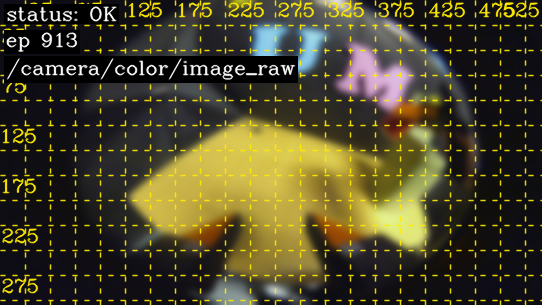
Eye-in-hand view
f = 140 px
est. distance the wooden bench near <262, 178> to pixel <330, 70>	22 in
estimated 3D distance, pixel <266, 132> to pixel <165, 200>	22 in
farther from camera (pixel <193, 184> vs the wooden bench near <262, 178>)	the wooden bench near <262, 178>
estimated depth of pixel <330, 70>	17 in
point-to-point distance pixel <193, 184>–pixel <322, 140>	27 in
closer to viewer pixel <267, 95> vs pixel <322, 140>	pixel <267, 95>
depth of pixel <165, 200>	10 in
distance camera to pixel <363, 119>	20 in
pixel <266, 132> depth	27 in
